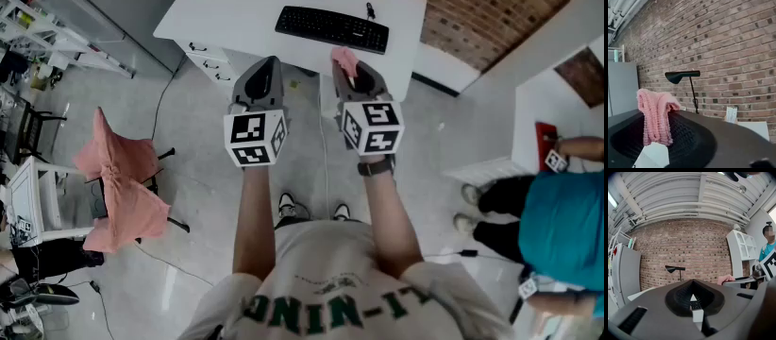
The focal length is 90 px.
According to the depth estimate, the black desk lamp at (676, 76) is 772 millimeters from the camera.
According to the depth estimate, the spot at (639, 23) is 1213 millimeters from the camera.
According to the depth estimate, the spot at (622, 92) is 1092 millimeters from the camera.
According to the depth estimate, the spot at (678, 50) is 971 millimeters from the camera.
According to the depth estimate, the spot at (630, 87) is 1209 millimeters from the camera.
